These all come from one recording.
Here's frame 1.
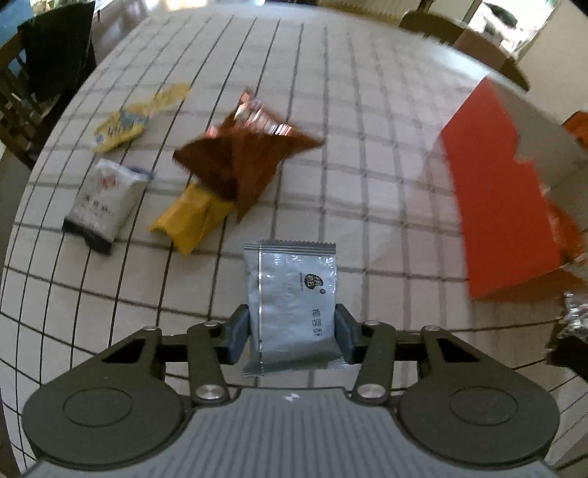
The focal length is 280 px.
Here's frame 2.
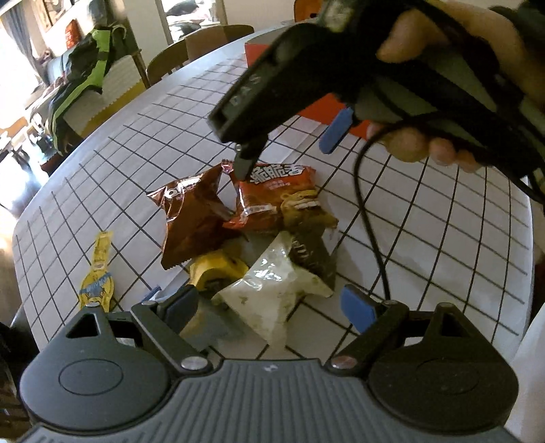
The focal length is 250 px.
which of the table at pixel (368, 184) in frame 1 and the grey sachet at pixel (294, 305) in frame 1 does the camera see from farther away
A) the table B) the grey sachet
A)
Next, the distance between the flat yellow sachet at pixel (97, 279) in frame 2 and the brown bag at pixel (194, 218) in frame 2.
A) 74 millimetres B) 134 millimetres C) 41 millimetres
B)
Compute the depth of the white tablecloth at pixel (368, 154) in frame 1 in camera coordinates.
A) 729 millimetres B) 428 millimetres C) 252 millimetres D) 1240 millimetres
C)
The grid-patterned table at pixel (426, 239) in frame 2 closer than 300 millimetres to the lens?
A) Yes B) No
A)
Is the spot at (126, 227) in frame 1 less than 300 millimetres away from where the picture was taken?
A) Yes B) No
A)
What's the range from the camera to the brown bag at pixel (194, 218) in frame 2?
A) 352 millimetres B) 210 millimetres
B)
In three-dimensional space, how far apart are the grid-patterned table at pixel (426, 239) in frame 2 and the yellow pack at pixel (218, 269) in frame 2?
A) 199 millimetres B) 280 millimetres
A)
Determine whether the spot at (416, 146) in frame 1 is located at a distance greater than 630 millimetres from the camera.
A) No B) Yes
A)
